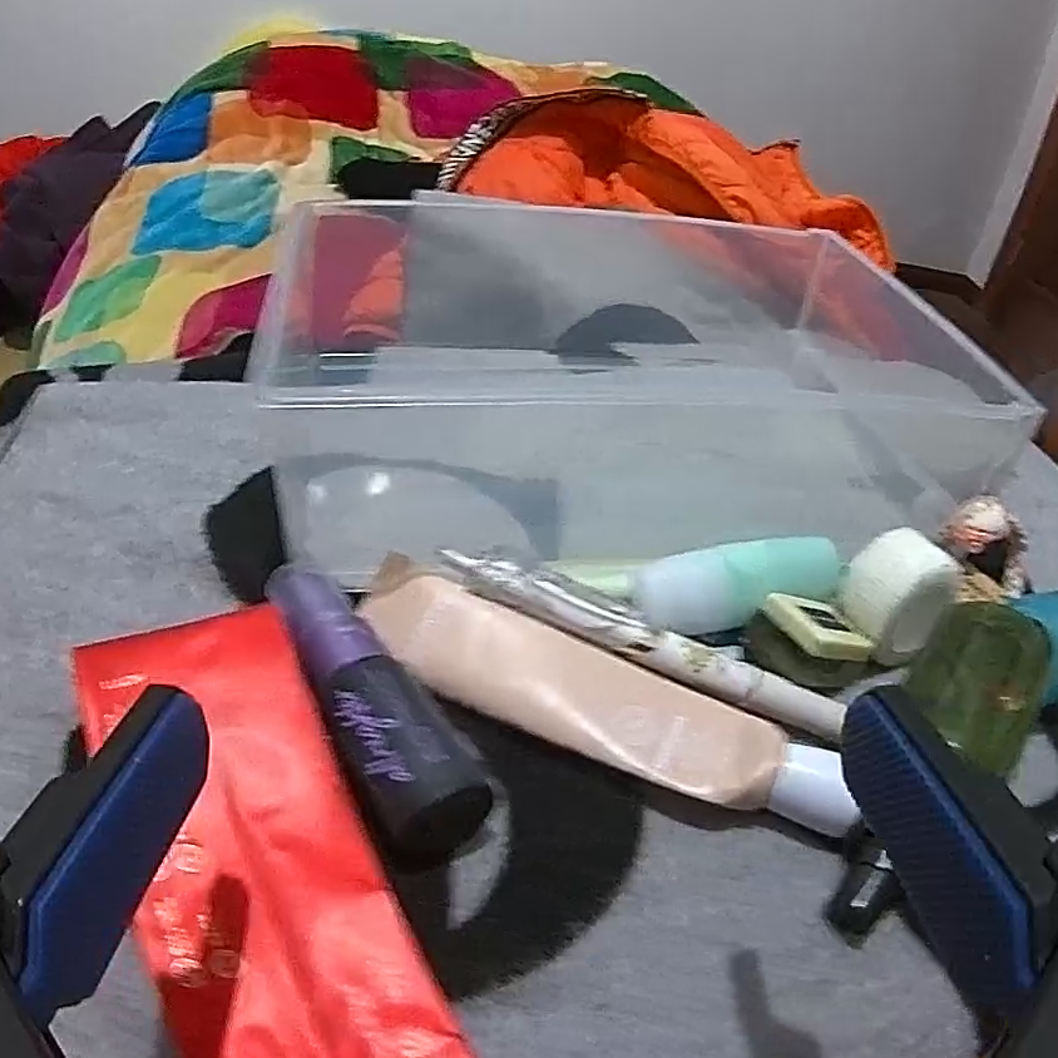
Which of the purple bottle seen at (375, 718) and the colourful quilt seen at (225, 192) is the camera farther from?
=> the colourful quilt
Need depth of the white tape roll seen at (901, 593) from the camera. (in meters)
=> 0.210m
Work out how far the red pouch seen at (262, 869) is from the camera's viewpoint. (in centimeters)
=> 13.6cm
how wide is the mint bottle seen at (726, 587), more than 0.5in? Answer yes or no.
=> yes
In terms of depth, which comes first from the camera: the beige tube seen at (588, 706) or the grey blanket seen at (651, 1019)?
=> the grey blanket
